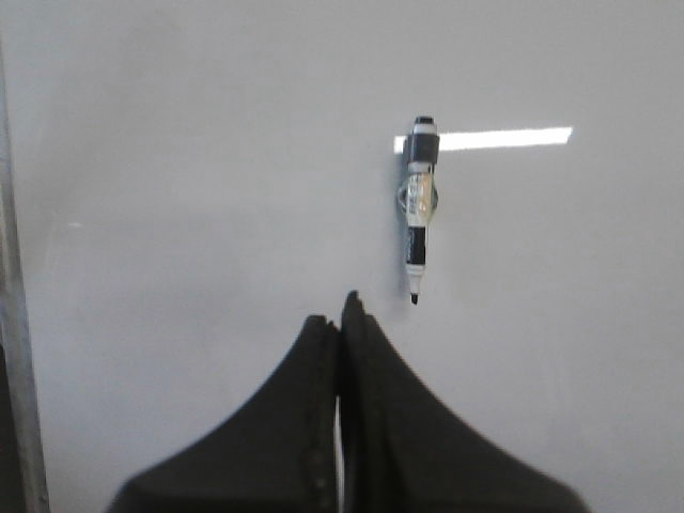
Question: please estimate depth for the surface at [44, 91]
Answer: 41.1 cm.

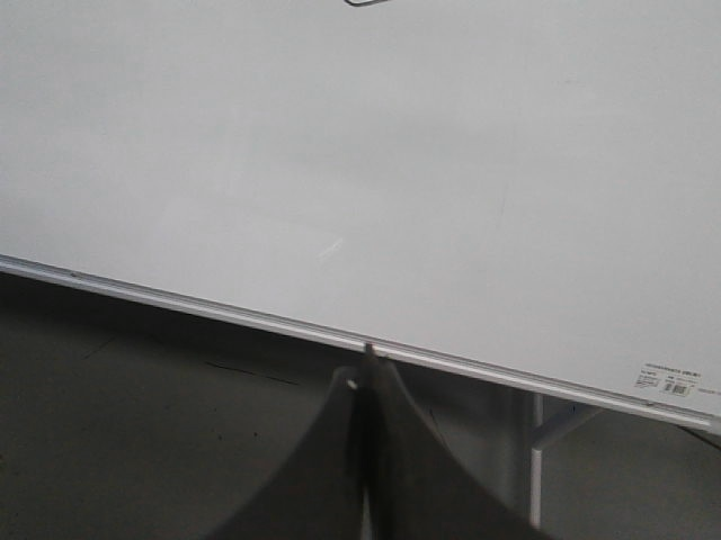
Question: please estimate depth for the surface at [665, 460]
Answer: 102.5 cm.

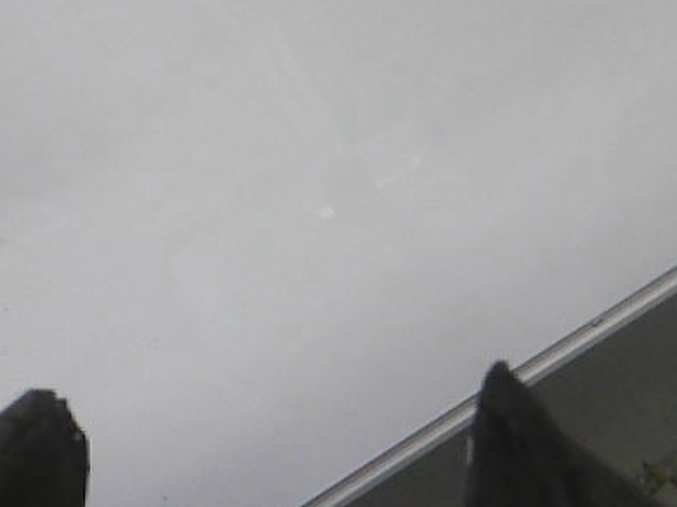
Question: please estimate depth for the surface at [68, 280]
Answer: 33.7 cm.

